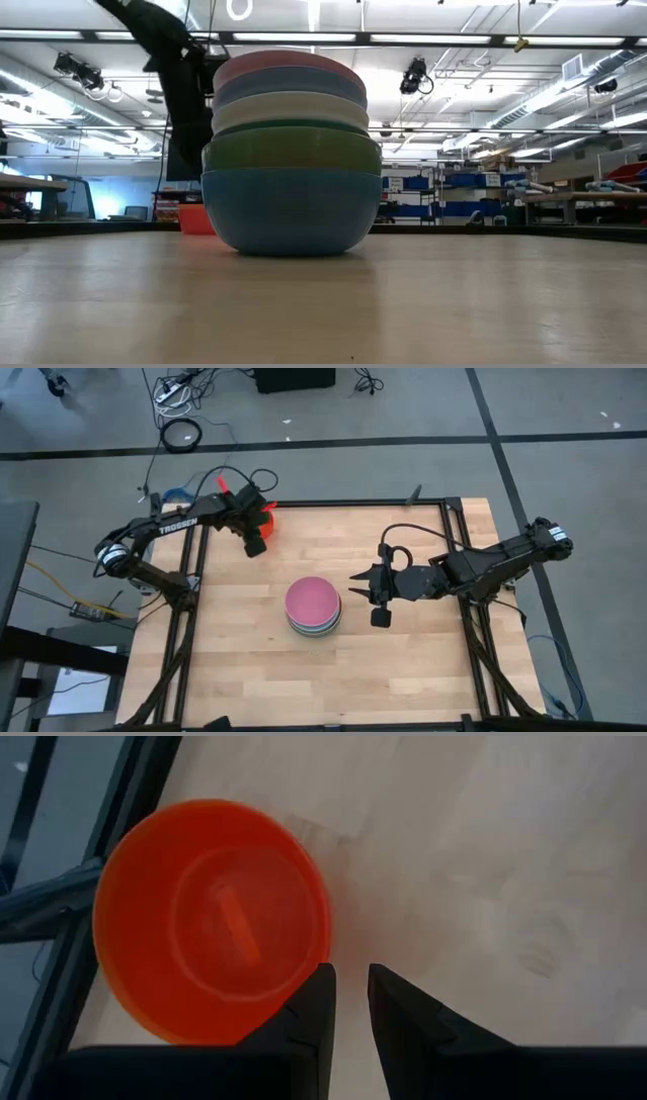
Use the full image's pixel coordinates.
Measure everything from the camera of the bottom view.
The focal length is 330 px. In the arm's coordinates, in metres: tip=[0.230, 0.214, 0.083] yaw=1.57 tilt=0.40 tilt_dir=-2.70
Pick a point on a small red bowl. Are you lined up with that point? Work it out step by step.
Small red bowl: pixel (212, 918)
Spot straight below the gripper: (369, 955)
Gap right in the image ~ -0.095 m
Gap up in the image ~ 0.022 m
Image right, in the arm's axes = (cos(yaw), sin(yaw)) = (cos(1.57), sin(1.57)) = (0.001, 1.000)
Image up, in the arm's axes = (-sin(yaw), cos(yaw)) = (-1.000, 0.001)
Move = gap right * image right + gap up * image up = -0.095 * (0.001, 1.000) + 0.022 * (-1.000, 0.001) = (-0.022, -0.095) m
New position = tip + move = (0.230, 0.214) + (-0.022, -0.095) = (0.208, 0.119) m
Distance to move = sqrt((-0.022)**2 + (-0.095)**2) = 0.098 m
Lined up (within 0.02 m)? 0.098 >= 0.02, so no
